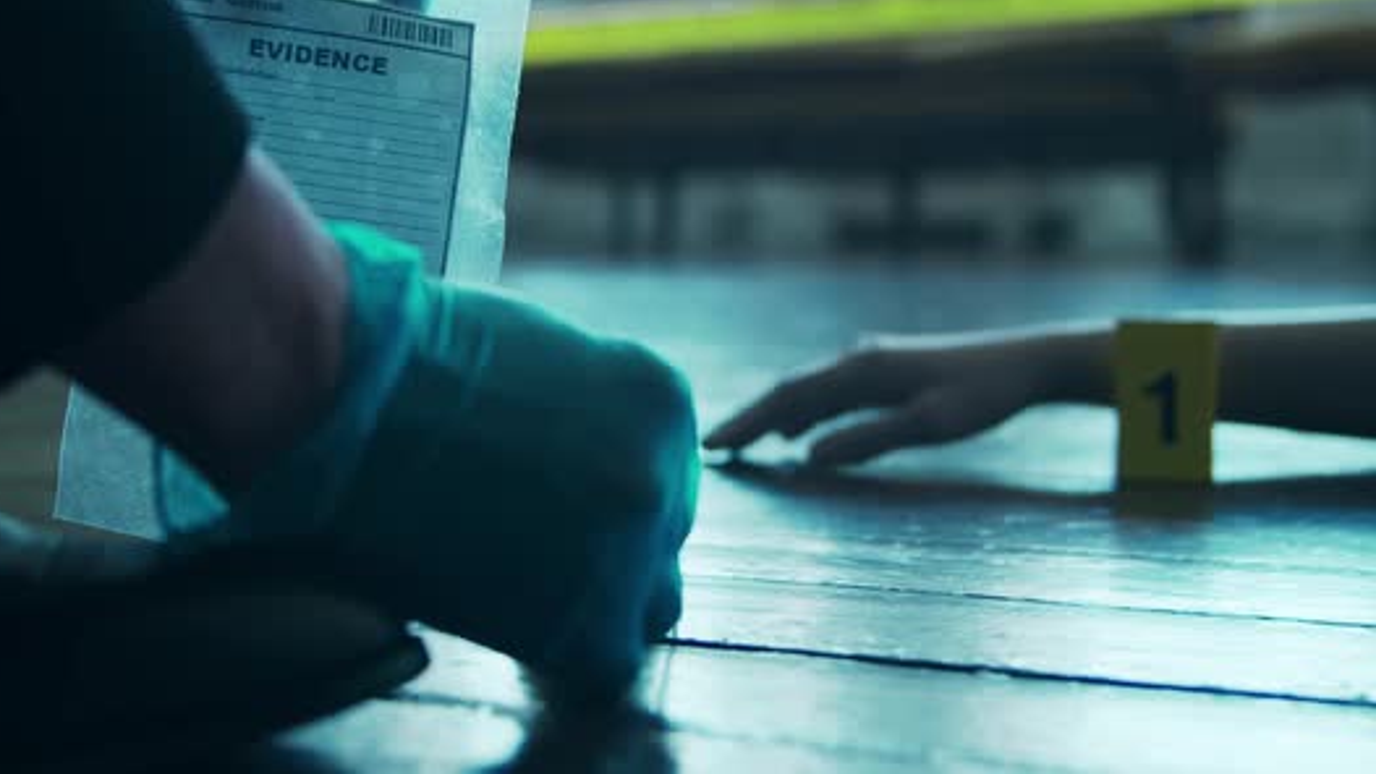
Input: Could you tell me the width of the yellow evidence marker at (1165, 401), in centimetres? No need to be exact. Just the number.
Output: 5
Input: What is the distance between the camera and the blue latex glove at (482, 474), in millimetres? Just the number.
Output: 709
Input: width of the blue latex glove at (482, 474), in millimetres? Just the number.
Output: 104
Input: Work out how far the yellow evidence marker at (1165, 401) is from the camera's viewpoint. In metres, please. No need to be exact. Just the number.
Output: 1.17
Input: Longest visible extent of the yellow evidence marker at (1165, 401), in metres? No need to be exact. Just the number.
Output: 0.08
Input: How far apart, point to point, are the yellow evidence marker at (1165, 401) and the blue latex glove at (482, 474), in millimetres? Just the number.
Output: 562
